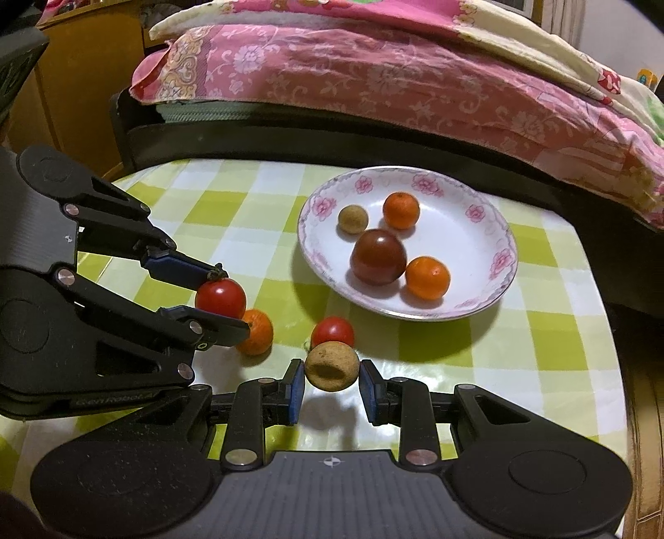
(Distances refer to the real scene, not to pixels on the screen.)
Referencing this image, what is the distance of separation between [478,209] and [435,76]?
149 millimetres

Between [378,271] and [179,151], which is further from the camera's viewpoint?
[179,151]

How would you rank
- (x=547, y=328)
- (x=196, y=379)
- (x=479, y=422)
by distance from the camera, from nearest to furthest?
(x=479, y=422)
(x=196, y=379)
(x=547, y=328)

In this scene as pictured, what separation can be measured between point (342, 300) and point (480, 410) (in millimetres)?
168

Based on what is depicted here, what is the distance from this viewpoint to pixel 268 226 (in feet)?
0.935

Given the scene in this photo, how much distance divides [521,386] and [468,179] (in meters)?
0.232

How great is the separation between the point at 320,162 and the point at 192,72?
22.1cm

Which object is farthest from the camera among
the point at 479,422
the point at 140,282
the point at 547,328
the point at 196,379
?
the point at 140,282

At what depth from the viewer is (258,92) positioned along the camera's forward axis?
300 mm

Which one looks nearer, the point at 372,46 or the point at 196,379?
the point at 196,379

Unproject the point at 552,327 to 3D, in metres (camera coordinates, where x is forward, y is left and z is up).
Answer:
(0.212, -0.185, -0.029)

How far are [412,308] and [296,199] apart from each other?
0.172 m

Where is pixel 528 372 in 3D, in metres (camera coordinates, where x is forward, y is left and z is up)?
(0.191, -0.145, -0.059)

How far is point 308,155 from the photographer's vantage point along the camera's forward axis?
1.108ft

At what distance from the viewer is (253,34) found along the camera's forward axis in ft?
0.866

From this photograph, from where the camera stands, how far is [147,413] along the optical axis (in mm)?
75

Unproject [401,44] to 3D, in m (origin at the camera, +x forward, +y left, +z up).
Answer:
(0.248, -0.074, 0.271)

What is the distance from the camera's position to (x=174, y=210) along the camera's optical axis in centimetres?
30.0

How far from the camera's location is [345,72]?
26.7cm

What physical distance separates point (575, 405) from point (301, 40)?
442 mm

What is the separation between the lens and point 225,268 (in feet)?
0.829

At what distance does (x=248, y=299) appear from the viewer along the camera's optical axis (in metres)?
0.235

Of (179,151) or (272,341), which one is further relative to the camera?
(179,151)
